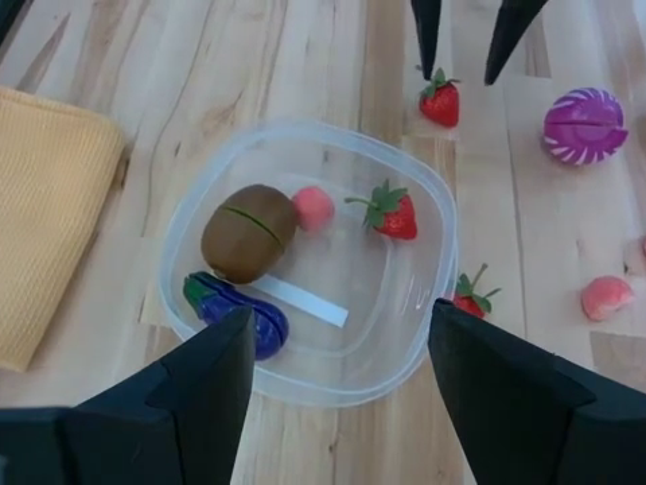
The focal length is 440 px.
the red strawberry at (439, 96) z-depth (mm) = 339
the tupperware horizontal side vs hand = right
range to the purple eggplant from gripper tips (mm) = 168
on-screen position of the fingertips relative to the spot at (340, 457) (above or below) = above
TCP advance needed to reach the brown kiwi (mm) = 152
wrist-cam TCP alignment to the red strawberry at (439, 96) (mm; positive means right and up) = [98, 50]
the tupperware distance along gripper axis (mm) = 180
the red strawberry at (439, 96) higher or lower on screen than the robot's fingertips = higher
